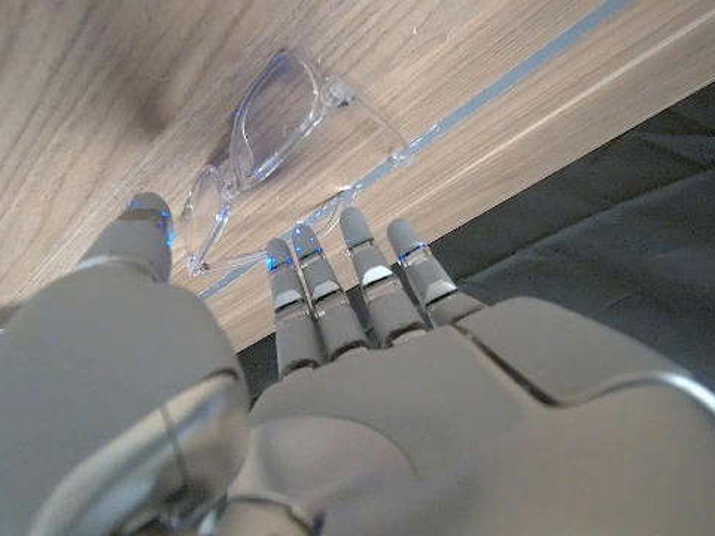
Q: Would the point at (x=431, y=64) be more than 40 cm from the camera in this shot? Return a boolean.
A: False
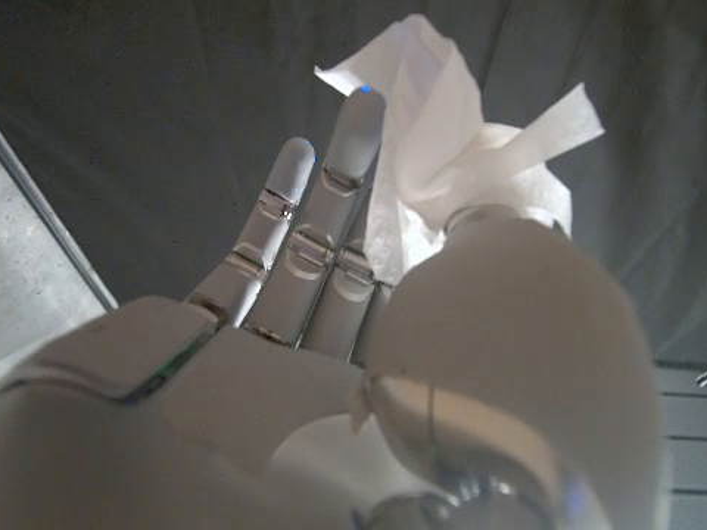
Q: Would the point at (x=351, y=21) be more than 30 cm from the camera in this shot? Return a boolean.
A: True
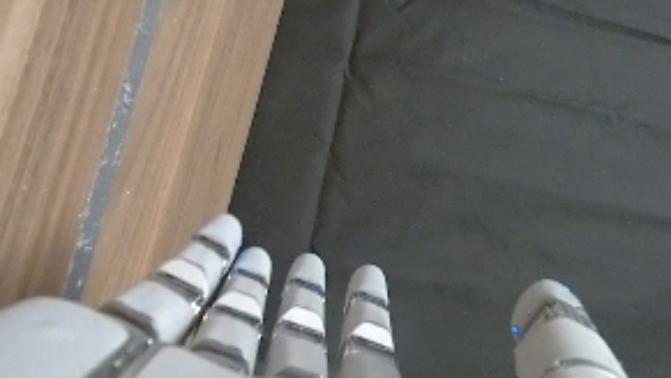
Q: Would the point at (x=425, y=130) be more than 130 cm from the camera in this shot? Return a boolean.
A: False
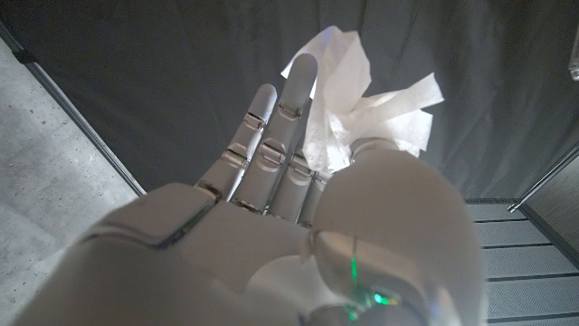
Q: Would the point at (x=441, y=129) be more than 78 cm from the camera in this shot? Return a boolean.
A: False
